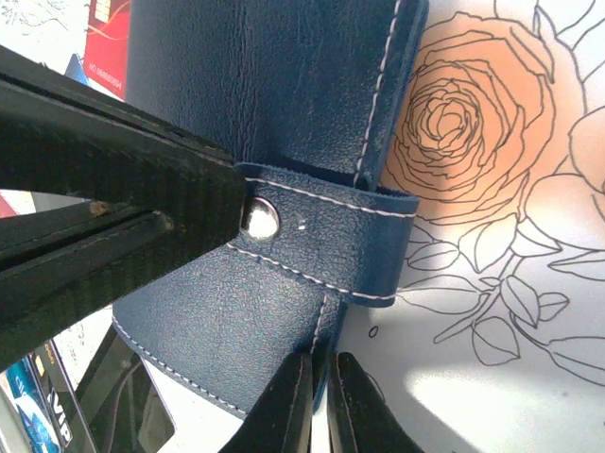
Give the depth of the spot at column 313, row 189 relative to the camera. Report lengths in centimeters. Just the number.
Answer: 7.6
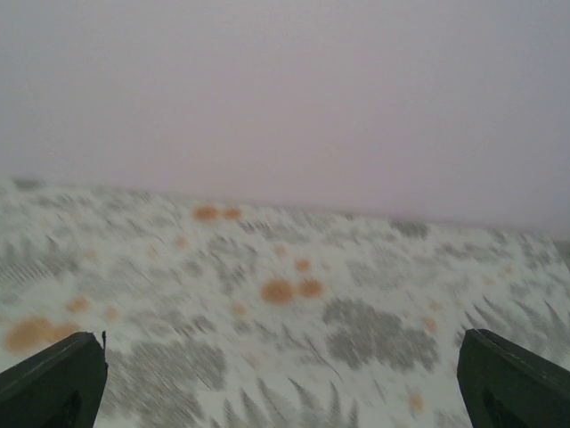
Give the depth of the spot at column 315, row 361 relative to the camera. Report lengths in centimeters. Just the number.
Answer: 39.4
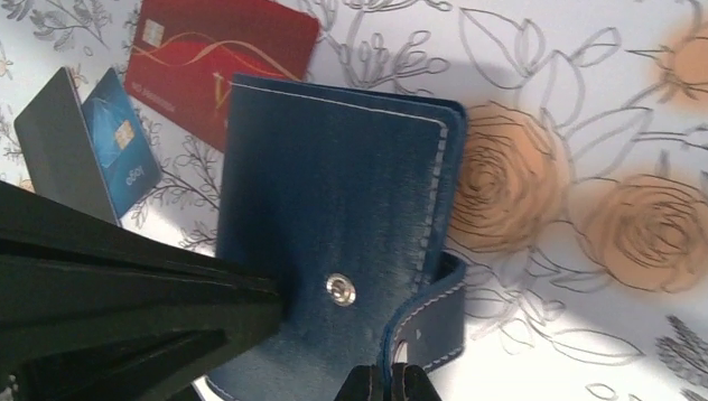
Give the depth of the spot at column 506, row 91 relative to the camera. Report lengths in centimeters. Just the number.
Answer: 12.0
